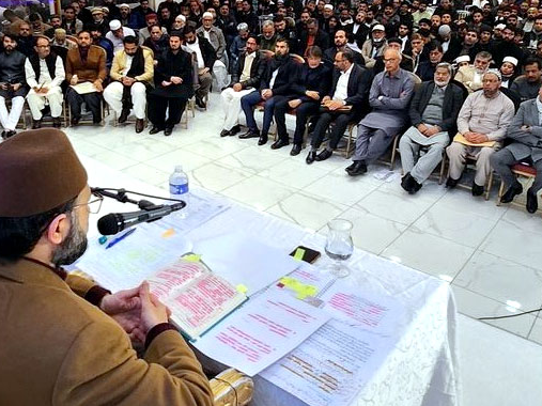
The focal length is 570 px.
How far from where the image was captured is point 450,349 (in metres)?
1.88

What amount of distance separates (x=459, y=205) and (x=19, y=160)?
4.13m

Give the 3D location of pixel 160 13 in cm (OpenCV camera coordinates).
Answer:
(-180, -313, 942)

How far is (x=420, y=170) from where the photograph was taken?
4.88 m

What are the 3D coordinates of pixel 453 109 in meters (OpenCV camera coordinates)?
(1.69, -0.86, 5.05)

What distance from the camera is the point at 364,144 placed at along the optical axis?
17.6 feet

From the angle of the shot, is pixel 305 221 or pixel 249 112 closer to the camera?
pixel 305 221

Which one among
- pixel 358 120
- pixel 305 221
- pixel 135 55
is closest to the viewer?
pixel 305 221

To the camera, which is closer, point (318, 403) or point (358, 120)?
point (318, 403)

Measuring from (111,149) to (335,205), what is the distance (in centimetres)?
257

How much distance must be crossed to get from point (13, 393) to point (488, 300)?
9.44 ft

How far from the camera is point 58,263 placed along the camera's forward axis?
1.30 meters

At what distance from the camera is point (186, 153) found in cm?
587

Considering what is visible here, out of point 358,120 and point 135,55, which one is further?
point 135,55

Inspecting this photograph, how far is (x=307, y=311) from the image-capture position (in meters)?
1.65

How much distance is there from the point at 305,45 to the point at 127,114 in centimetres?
294

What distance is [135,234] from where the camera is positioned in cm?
212

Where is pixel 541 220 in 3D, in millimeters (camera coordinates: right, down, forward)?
(2205, 146, 4429)

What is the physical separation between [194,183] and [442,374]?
356 centimetres

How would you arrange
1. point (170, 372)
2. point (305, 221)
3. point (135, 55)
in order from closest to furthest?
point (170, 372) → point (305, 221) → point (135, 55)

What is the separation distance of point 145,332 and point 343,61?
475 cm

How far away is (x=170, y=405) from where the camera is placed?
3.87ft

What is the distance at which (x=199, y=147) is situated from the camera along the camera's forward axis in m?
6.03
